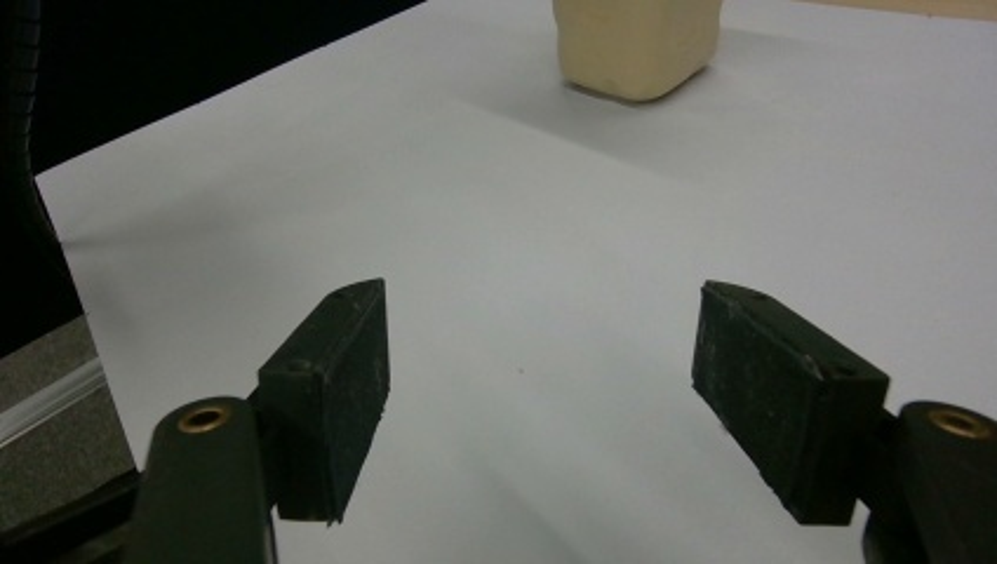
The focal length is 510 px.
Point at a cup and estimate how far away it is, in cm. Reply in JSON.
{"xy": [636, 45], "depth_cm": 27.8}
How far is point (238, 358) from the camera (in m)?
0.220
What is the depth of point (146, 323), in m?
0.246
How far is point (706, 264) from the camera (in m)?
0.211
